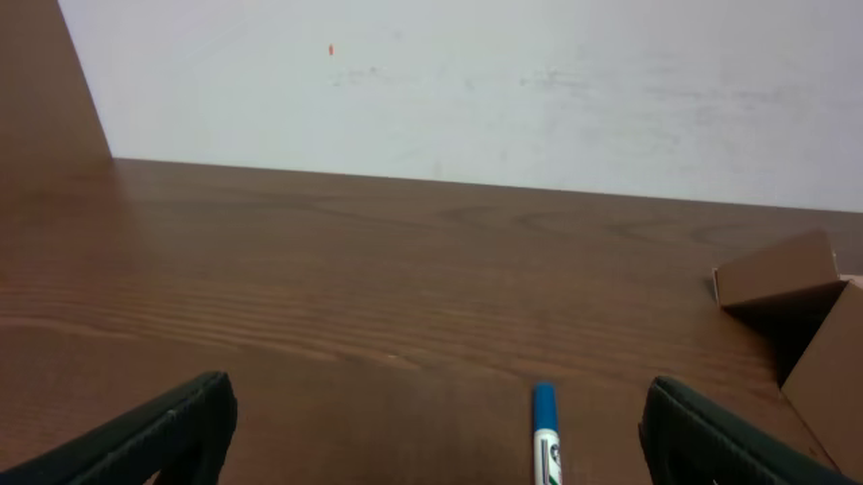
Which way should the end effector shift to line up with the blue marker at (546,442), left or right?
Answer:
Easy: right.
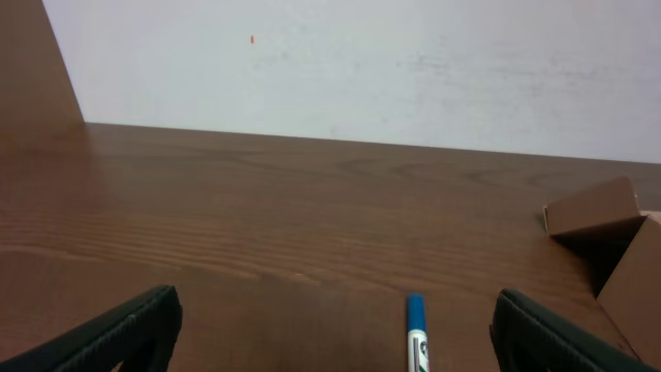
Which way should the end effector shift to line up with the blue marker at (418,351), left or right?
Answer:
Easy: right.
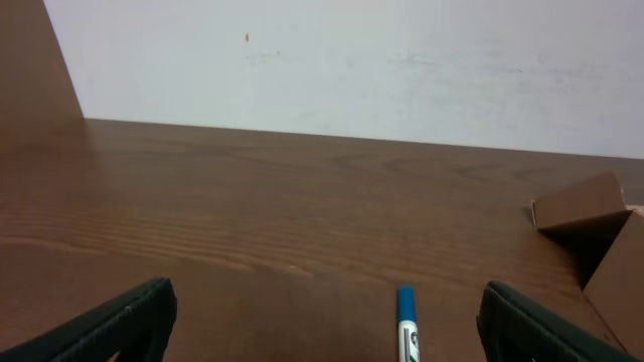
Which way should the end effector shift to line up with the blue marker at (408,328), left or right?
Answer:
Easy: right.
